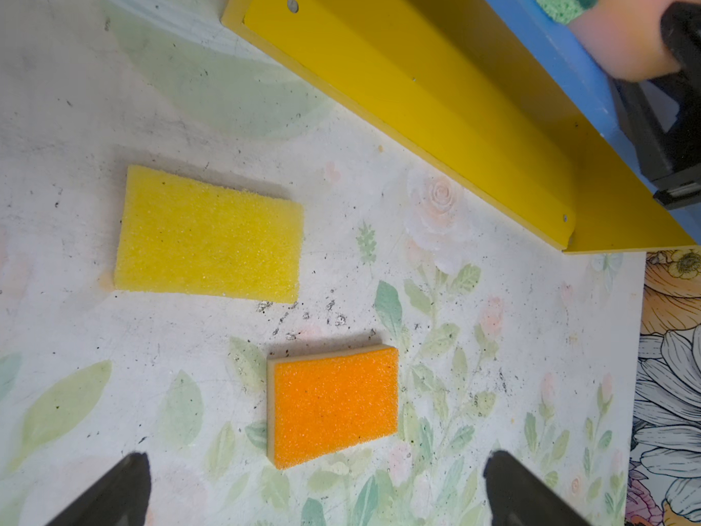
If this image were projected onto a thin screen and watched from behind the screen, would the orange sponge at x=333, y=392 appear to the right or left of the yellow sponge at x=207, y=240?
Answer:
left
If this photo were flipped top to bottom, would the orange sponge at x=333, y=392 appear to the right or left of the yellow sponge at x=207, y=240?
Answer:
right
